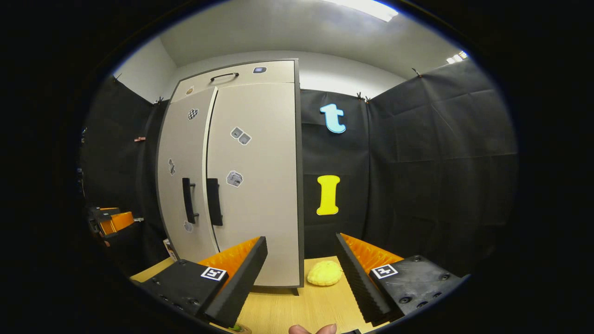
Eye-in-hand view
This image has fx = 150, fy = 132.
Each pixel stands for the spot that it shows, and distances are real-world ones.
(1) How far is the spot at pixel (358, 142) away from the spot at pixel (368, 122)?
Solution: approx. 26.9 cm
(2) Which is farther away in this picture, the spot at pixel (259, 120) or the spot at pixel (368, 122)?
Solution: the spot at pixel (368, 122)
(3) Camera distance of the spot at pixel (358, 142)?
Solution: approx. 112.4 cm
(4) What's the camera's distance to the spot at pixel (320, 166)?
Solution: approx. 103.4 cm
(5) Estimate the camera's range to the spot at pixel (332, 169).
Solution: approx. 105.4 cm
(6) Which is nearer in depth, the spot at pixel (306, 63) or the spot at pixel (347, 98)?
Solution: the spot at pixel (347, 98)
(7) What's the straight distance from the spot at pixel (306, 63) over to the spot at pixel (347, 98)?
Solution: approx. 92.7 cm
